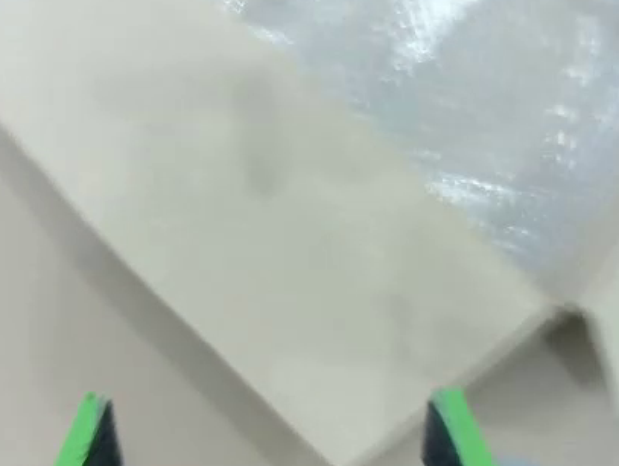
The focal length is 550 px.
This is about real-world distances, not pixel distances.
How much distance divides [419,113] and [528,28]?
0.10 meters

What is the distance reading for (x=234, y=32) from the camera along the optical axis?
237mm

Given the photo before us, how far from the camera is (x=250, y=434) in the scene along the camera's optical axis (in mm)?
292

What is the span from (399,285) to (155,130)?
13.4cm

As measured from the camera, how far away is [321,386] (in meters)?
0.25

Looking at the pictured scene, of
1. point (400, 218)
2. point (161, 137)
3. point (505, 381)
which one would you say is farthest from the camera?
point (505, 381)

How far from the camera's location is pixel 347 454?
0.25 metres

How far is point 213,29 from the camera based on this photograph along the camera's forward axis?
23.7 cm

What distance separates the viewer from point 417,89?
1.002 feet

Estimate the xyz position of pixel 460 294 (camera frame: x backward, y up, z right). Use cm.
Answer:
(-22.6, -2.5, 6.4)

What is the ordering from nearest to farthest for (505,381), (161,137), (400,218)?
1. (400,218)
2. (161,137)
3. (505,381)

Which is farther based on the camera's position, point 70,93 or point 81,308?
point 81,308

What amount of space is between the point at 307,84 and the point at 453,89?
11.3cm

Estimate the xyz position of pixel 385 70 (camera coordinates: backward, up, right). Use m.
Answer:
(-0.307, 0.093, 0.045)

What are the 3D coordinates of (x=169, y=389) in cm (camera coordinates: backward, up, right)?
(-29.5, -8.8, -7.8)

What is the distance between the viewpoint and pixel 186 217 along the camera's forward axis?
0.26m

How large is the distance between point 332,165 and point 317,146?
1.0 centimetres

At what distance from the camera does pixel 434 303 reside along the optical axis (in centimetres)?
23.0

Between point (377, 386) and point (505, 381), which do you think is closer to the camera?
point (377, 386)

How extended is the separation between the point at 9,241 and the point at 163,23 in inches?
6.64

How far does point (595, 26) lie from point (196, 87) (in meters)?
0.26

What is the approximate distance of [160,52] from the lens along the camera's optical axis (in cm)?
24.5

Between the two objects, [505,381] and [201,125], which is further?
[505,381]
